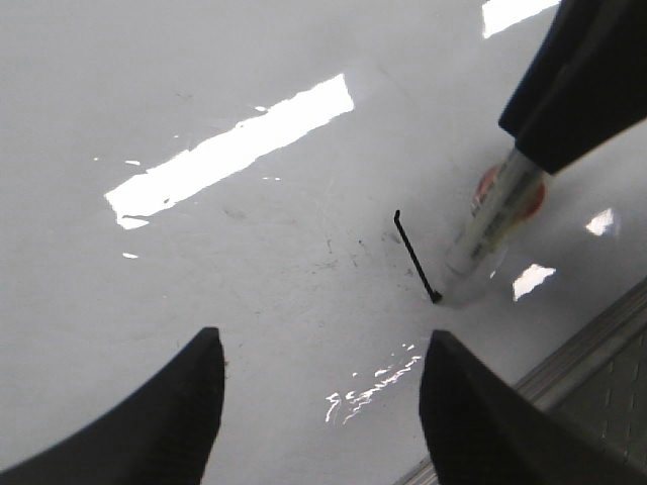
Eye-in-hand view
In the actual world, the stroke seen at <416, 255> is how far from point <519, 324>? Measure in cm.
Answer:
6.4 centimetres
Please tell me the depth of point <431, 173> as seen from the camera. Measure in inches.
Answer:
11.0 inches
